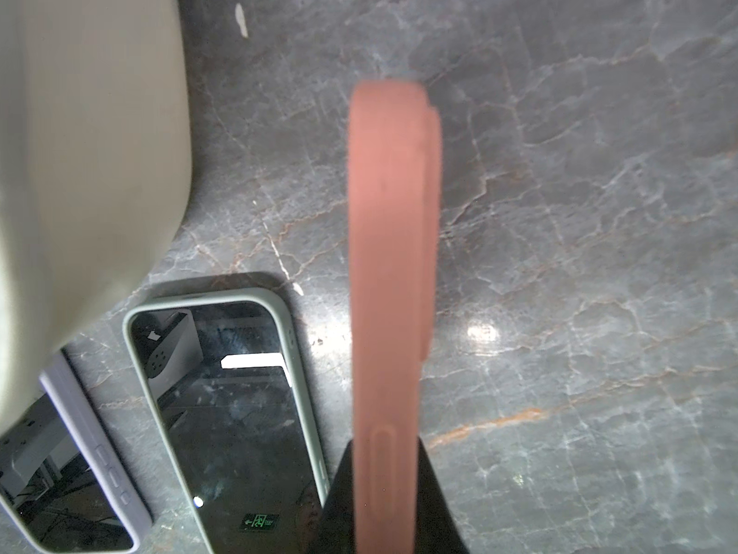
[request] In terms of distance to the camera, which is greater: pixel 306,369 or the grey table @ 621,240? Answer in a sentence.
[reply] Of pixel 306,369 and the grey table @ 621,240, the one farther from the camera is pixel 306,369.
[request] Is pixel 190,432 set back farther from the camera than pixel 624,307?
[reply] Yes.
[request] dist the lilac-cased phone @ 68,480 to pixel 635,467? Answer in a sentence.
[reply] Going straight from the lilac-cased phone @ 68,480 to pixel 635,467 covers 28.7 centimetres.
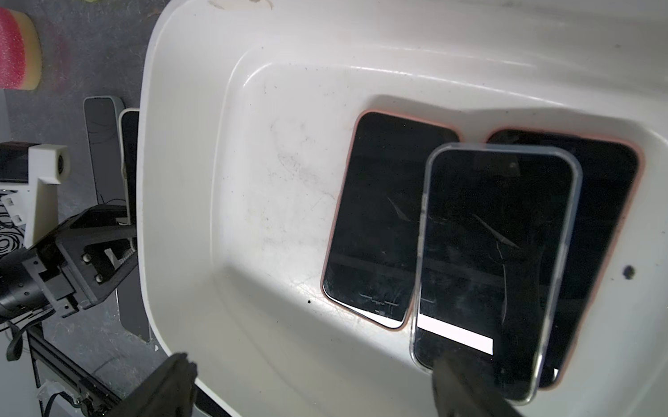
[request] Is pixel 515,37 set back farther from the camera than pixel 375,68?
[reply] No.
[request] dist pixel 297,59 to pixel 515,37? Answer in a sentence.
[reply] Going straight from pixel 297,59 to pixel 515,37 covers 14.9 centimetres.
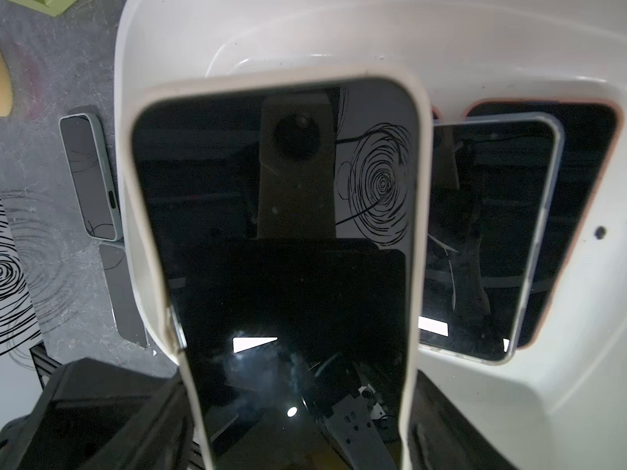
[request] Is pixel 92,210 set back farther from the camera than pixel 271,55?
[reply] Yes.
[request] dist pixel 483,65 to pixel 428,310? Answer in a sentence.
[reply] Going straight from pixel 483,65 to pixel 428,310 covers 15.2 centimetres.
